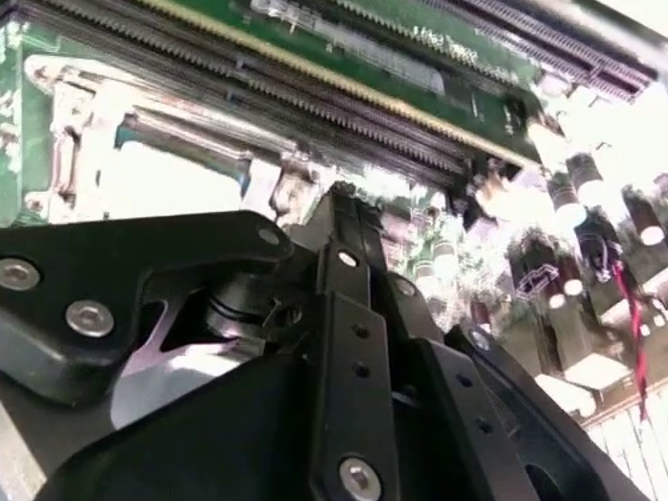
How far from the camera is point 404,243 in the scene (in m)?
0.185

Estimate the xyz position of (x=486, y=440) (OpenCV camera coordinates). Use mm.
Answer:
(22, 28, 79)

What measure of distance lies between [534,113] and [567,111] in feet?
0.057

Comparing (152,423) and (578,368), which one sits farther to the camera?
(578,368)

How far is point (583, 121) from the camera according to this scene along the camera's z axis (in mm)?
149

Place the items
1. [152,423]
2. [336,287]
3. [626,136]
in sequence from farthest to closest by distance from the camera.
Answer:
[626,136] → [336,287] → [152,423]

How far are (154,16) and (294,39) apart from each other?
0.150 feet

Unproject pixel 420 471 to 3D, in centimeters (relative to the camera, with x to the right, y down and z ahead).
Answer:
(1.3, 3.3, 7.8)

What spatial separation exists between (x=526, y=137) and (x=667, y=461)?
0.359 ft

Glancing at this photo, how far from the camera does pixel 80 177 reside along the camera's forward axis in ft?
0.550

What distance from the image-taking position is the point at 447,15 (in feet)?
0.429

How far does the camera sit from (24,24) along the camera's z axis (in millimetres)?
139

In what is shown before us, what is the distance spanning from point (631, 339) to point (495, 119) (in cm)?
10.3

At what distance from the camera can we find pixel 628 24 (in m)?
0.063

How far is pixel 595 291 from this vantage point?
0.620 ft

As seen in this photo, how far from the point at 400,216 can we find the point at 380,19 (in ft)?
0.204

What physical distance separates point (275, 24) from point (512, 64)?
0.064 meters

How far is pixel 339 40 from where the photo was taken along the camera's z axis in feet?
0.392

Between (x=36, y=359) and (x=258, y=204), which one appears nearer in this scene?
(x=36, y=359)

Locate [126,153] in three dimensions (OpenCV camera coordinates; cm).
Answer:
(-6.4, -3.0, 15.8)

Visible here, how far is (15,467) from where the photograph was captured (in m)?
0.064

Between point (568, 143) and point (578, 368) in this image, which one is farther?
point (578, 368)

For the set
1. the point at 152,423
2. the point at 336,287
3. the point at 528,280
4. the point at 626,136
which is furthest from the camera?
the point at 528,280
